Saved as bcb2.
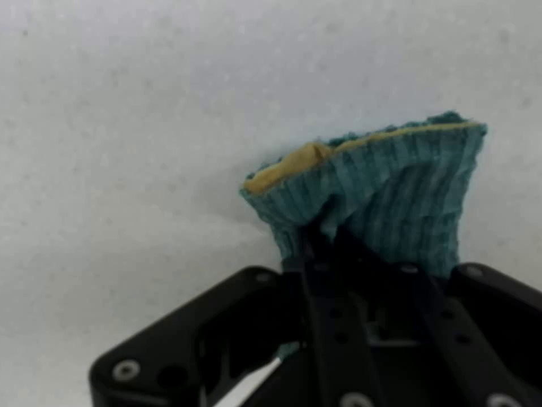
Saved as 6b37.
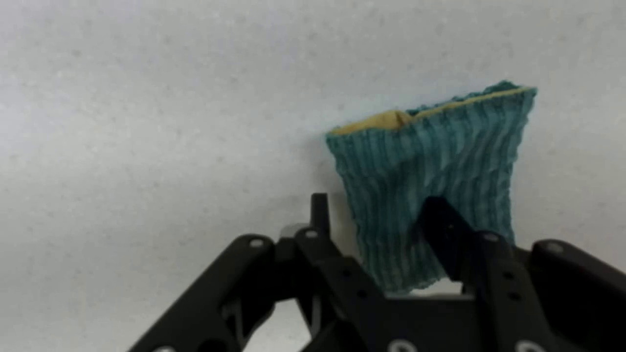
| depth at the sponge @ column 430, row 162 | 5.7 in. |
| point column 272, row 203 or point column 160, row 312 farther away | Point column 160, row 312. |
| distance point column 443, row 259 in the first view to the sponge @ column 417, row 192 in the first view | 1.1 in. |
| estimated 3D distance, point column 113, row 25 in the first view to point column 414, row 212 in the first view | 4.9 in. |
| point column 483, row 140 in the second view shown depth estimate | 5.7 in. |
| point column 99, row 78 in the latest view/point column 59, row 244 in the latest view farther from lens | Point column 59, row 244 in the latest view. |
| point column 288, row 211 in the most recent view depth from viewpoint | 7.5 in. |
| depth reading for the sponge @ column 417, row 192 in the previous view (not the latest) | 5.7 in. |
